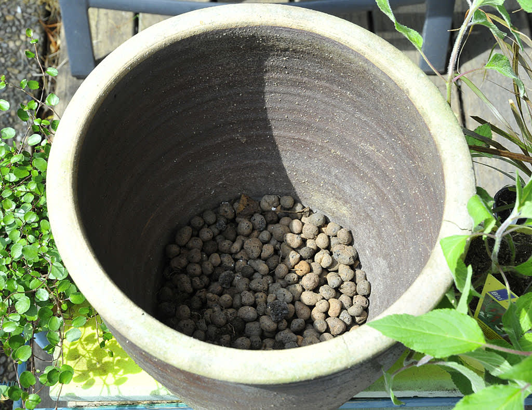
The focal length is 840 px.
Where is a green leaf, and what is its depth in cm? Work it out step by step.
Location: (433, 332)
Endpoints: (367, 324), (483, 337)
Size in the image = √((483 − 367)² + (337 − 324)²) = 117 px
Physical size ≈ 7.5 cm
Depth = focal length × physical size ÷ size in the image = 840 × 7.5 ÷ 117 = 53.8 cm
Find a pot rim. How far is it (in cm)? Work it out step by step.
Location: (219, 354)
Endpoints: (56, 236), (471, 163)
Size in the image = √((471 − 56)² + (236 − 163)²) = 421 px
Physical size ≈ 30.2 cm
Depth = focal length × physical size ÷ size in the image = 840 × 30.2 ÷ 421 = 60.3 cm
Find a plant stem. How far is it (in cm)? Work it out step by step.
Location: (457, 50)
Endpoints: (447, 102), (469, 4)
Size in the image = √((469 − 447)² + (102 − 4)²) = 100 px
Physical size ≈ 8.0 cm
Depth = focal length × physical size ÷ size in the image = 840 × 8.0 ÷ 100 = 67.2 cm
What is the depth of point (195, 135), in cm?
78.1
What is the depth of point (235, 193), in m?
0.865
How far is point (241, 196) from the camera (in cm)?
86.1
